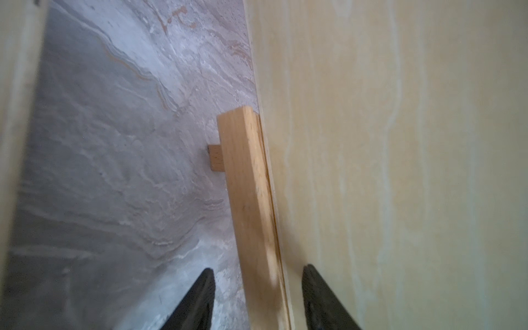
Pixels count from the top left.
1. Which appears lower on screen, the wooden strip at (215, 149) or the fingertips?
the fingertips
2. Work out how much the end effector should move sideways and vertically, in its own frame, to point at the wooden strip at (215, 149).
32 millimetres to the left / 40 millimetres up
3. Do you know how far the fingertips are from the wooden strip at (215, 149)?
80 millimetres
